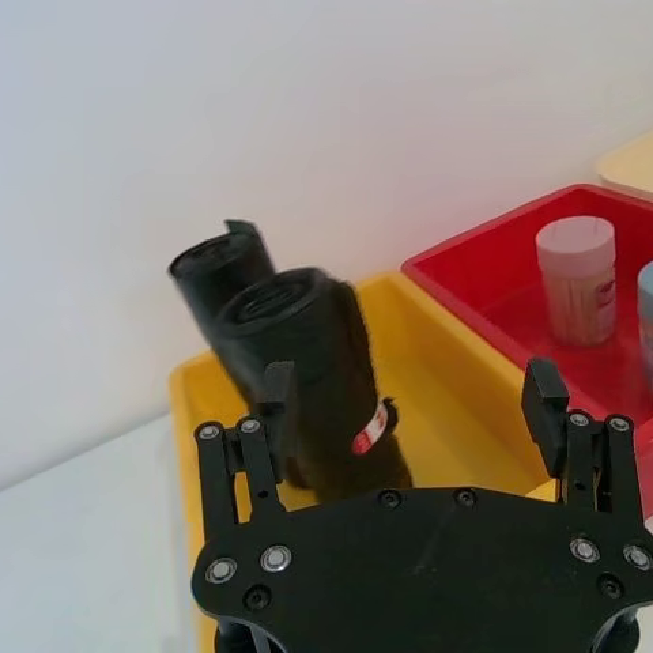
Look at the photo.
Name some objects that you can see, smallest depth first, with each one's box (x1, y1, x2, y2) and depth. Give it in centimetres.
- black plastic bag roll: [216, 268, 411, 502], 22.7 cm
- black plastic bag roll: [169, 220, 275, 405], 24.7 cm
- yellow plastic bin: [170, 272, 552, 560], 36.6 cm

